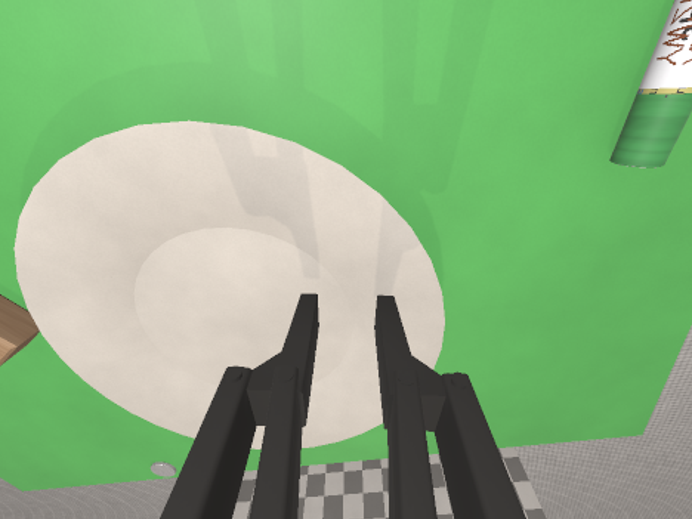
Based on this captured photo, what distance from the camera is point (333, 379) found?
0.552ft

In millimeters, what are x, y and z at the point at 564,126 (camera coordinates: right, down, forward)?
(78, -48, 104)

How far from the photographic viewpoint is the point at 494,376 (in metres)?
0.172

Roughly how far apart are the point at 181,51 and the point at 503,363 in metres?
0.205

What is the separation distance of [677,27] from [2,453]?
45.7 centimetres

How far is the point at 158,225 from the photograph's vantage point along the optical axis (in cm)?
11.8

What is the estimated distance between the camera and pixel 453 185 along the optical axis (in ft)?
0.378

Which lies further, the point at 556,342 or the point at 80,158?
the point at 556,342

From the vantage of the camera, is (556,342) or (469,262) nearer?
(469,262)

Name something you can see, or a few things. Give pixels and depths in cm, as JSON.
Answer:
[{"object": "plate", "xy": [218, 271], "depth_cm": 13.3}, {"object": "coin", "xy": [163, 469], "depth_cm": 23.5}, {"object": "battery", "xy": [673, 74], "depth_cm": 8.6}]

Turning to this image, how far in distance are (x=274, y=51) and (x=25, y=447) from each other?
34.1 cm

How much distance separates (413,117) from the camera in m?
0.103

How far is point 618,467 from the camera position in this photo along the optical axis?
1.457m

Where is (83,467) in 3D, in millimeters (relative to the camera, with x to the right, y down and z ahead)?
(-218, 173, 241)

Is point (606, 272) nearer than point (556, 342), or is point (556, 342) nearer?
point (606, 272)

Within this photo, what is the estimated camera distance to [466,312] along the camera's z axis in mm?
148

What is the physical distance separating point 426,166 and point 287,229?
60 millimetres

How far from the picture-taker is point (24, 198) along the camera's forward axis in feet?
0.397
